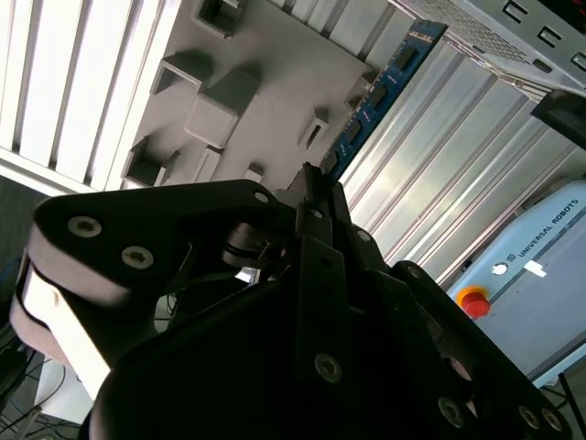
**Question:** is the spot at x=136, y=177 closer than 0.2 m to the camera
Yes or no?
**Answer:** No

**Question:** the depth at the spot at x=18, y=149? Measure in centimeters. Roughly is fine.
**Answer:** 40 cm

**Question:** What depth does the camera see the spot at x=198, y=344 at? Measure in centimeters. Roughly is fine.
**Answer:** 7 cm

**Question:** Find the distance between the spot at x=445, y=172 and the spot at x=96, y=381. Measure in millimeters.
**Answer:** 387 mm

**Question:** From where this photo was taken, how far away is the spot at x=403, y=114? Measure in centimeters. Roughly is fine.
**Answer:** 36 cm

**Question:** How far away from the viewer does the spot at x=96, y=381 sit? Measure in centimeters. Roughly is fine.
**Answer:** 7 cm

